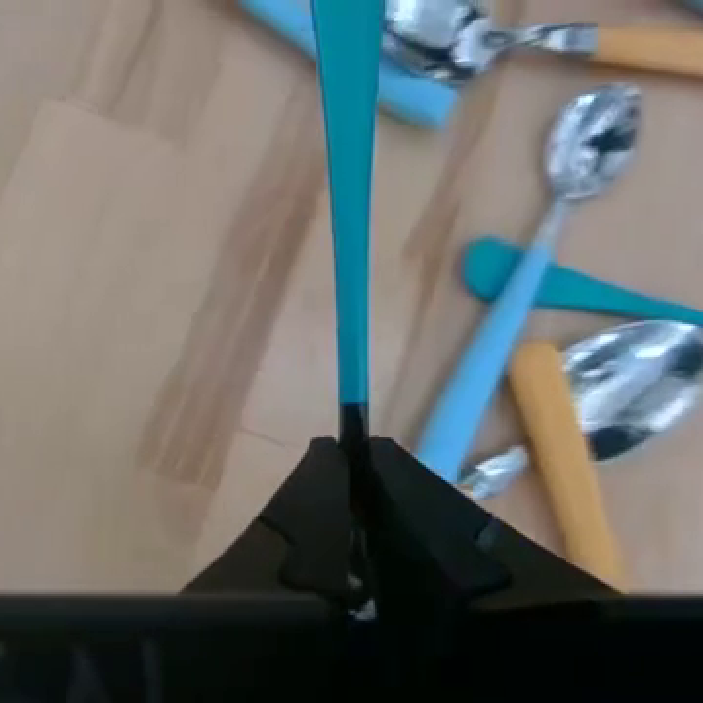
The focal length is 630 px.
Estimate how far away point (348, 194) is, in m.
0.104
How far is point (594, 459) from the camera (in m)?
0.212
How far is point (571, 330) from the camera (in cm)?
22.3
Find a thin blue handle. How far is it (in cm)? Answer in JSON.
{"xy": [416, 98], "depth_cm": 21.1}
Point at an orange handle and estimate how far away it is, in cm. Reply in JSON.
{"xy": [539, 381], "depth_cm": 20.7}
